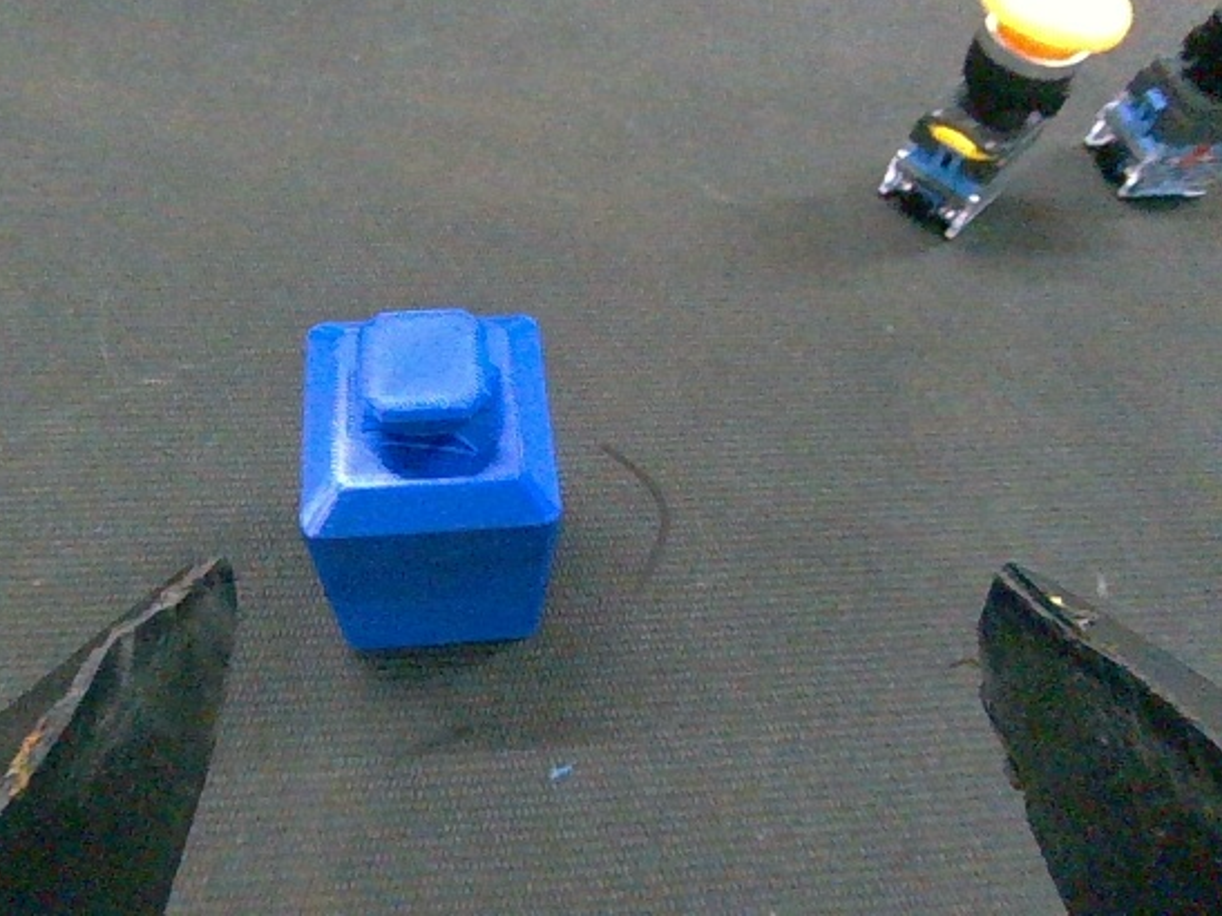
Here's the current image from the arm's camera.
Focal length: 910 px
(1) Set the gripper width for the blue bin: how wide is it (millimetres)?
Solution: 45 mm.
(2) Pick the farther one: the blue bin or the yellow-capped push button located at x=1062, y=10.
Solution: The yellow-capped push button.
